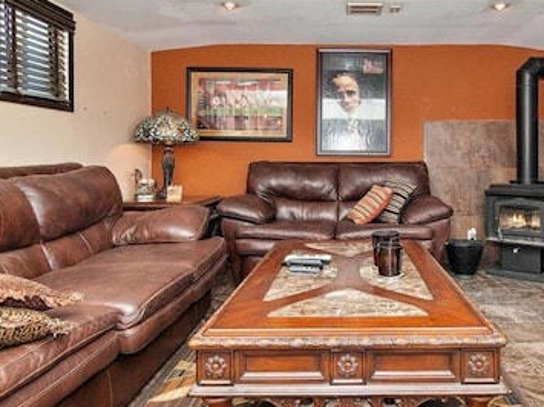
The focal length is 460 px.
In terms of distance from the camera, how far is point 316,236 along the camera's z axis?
3.67 metres

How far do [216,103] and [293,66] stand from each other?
0.85m

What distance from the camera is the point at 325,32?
4.17m

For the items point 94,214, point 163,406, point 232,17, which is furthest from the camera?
point 232,17

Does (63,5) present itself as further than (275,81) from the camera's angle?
No

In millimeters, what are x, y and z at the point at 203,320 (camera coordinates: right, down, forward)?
(-418, 741, 3182)

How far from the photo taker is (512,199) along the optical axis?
3.85m

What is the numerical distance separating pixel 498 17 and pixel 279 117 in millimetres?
2230

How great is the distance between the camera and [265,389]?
1424 mm

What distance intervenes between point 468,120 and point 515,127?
461 mm

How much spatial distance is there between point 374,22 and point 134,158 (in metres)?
2.51

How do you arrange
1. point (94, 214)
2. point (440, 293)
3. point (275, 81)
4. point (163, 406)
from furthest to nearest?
point (275, 81), point (94, 214), point (163, 406), point (440, 293)

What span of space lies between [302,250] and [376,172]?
1.96m

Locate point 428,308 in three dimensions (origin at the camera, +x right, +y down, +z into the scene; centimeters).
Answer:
(53, 35, 155)

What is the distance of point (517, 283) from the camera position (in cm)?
361

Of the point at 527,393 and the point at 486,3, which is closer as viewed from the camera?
the point at 527,393

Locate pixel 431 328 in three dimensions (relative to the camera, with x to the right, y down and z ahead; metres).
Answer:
(0.48, 0.38, 1.38)

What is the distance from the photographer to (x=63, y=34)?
3406 mm

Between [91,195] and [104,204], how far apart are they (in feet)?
0.51

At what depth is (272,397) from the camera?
4.66ft

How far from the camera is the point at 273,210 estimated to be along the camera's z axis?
4260 millimetres

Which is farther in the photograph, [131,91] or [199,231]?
[131,91]

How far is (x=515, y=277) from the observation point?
3.76 metres
